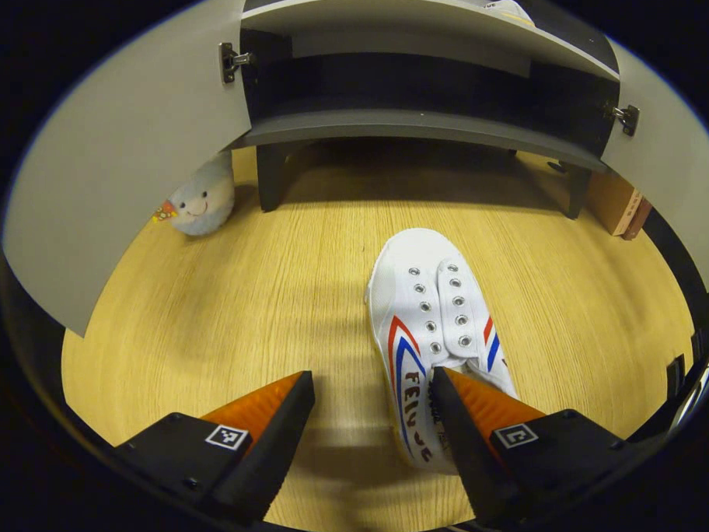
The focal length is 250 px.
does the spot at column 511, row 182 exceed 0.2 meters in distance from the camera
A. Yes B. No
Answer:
A
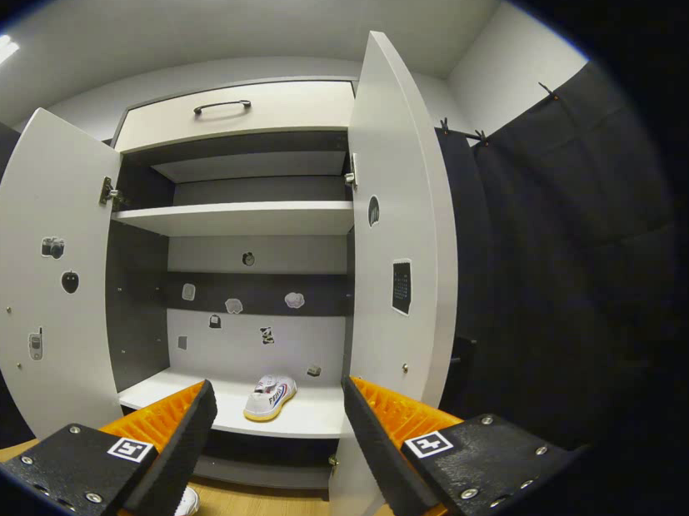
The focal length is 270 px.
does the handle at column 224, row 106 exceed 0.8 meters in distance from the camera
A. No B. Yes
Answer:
A
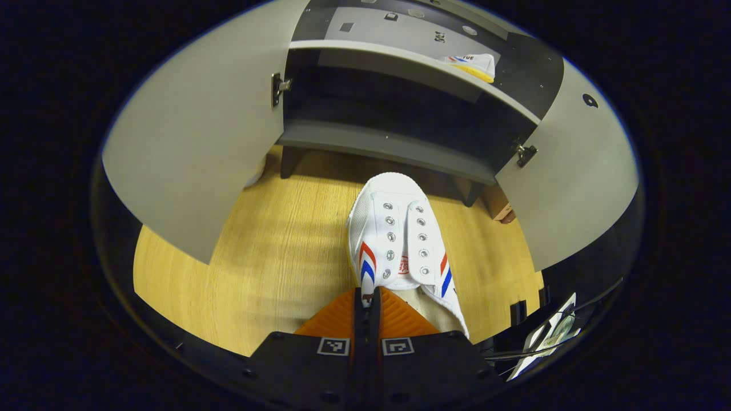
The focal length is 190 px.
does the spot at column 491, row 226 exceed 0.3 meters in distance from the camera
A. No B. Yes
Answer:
B
